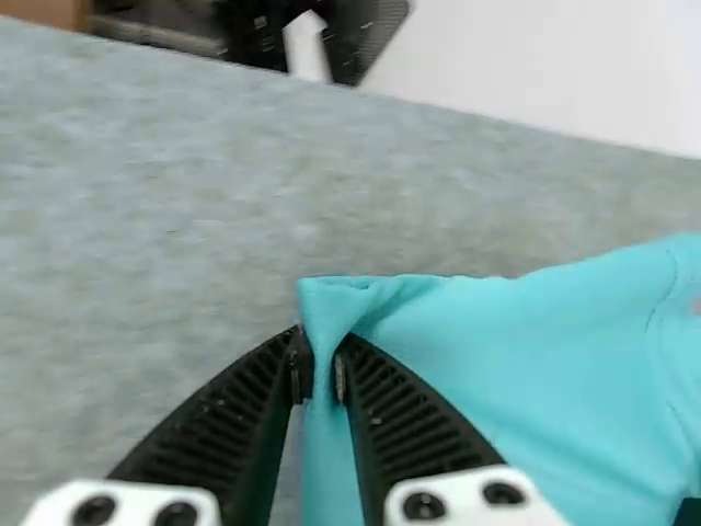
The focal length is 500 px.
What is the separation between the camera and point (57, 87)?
26.5cm

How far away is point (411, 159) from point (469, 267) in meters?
0.081

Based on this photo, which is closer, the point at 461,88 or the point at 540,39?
the point at 540,39

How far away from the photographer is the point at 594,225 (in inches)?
14.33

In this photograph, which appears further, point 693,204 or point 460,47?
point 460,47

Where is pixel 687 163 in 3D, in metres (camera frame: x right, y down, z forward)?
(0.309, -0.083, 0.443)

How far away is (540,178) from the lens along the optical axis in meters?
0.366

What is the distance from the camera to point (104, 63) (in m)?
0.281

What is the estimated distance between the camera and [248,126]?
296 millimetres

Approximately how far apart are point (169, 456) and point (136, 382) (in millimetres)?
145

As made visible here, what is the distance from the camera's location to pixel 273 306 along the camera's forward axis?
25.2 centimetres

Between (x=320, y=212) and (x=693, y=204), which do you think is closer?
(x=320, y=212)

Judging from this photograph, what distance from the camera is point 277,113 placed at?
12.11 inches

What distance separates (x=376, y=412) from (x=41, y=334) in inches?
6.81

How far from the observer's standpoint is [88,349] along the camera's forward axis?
21.4 cm

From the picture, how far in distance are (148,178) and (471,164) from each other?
0.692 ft

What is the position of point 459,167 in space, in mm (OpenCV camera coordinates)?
(83, -62, 341)

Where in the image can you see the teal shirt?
[526, 363]
